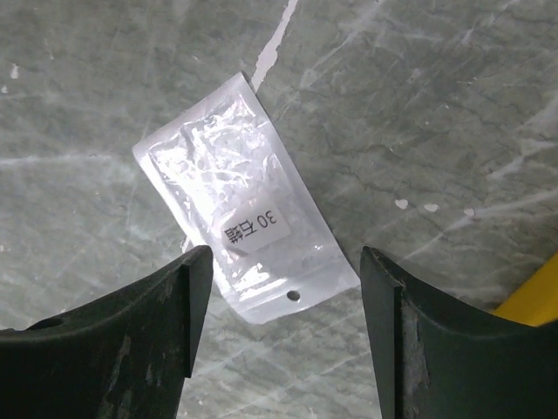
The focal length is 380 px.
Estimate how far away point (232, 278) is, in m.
0.170
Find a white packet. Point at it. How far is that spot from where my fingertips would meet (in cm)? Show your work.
Where the fingertips would meet: at (285, 255), depth ≈ 14.9 cm
White packet: at (246, 234), depth ≈ 16.2 cm
Ahead = object depth - fingertip depth = 16.2 - 14.9 = 1.3 cm
Right of the fingertips ≈ -1.7 cm
Down from the fingertips ≈ -0.7 cm
Total distance = sqrt(ahead^2 + right^2 + down^2) = sqrt(1.3^2 + (-1.7)^2 + (-0.7)^2) = 2.3 cm
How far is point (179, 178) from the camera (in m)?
0.160
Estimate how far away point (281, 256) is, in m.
0.160
